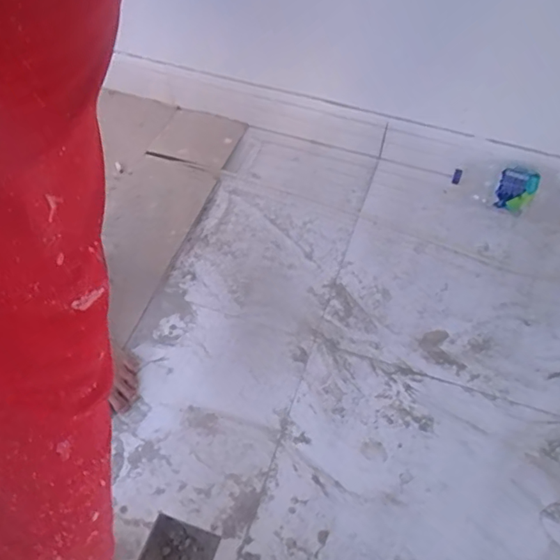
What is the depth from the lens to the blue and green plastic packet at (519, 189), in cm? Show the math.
Opposite edges: (524, 167), (510, 211)
True span parallel to the image plane ≈ 9.4 cm
Span in the image = √((524 - 510)² + (211 - 167)²) = 46 px
Focal length ≈ 510 px
Distance from the camera = focal length · true span / span in the image = 510 · 9.4 / 46 = 104.2 cm
